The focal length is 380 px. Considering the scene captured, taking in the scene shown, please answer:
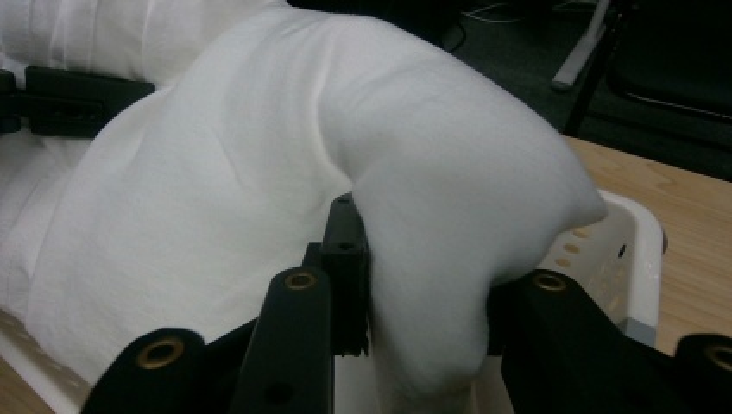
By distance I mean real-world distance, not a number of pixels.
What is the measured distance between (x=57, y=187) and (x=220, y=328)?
0.10m

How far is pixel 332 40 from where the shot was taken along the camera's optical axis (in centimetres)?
9.8

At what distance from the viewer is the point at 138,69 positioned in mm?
147

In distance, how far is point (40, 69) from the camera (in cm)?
13.1

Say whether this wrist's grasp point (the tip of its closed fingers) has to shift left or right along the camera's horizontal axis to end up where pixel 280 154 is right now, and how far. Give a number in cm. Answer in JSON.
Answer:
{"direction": "left", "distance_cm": 3.1}

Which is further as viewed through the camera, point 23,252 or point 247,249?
point 23,252

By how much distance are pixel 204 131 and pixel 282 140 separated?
3.5 centimetres

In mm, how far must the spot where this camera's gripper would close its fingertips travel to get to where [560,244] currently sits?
156

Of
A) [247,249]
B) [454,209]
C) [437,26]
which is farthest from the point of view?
[437,26]

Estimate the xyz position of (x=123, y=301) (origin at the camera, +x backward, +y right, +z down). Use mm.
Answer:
(-114, -74, 29)

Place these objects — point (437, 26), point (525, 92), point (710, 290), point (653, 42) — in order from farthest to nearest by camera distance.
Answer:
point (437, 26) > point (525, 92) > point (653, 42) > point (710, 290)

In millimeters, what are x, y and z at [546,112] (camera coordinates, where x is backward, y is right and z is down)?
(-1274, 617, -320)

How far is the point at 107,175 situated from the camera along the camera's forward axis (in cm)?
13.1

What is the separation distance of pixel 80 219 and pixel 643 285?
0.22 m

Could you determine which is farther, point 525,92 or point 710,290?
point 525,92

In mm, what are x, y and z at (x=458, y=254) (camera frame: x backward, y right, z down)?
(-68, 17, 9)

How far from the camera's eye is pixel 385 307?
7.3 centimetres

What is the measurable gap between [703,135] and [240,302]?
4.705 feet

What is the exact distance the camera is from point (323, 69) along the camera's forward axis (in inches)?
3.76

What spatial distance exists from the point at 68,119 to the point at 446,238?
5.79 inches

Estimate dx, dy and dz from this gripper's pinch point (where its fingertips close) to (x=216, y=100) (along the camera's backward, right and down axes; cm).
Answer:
(-0.9, -5.7, -4.1)

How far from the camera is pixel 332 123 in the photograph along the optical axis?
0.09m

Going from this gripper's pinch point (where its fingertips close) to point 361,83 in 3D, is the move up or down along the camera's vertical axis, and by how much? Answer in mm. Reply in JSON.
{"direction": "up", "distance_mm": 35}

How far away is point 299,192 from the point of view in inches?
3.93

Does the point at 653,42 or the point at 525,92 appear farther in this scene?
the point at 525,92

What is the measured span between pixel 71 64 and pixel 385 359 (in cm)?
16.0

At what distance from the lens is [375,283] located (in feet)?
0.25
